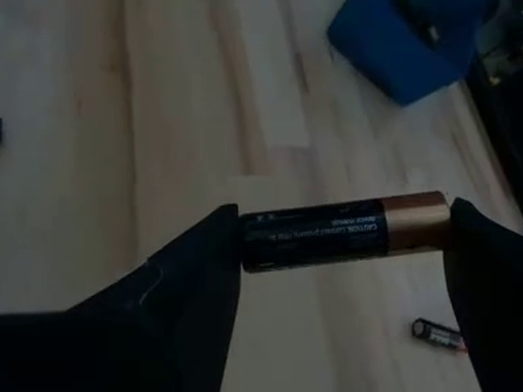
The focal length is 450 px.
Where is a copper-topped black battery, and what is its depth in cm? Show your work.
Location: (394, 225)
Edge pixels: (243, 244), (449, 219)
Span in the image = √((449 − 243)² + (244 − 219)²) = 208 px
Real span ≈ 4.5 cm
Depth = focal length × real span / span in the image = 450 × 4.5 / 208 = 9.7 cm
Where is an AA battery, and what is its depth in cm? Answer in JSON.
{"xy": [431, 332], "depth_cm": 31.3}
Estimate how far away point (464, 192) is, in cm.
42.8
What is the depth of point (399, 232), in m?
0.09
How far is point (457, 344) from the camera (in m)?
0.32
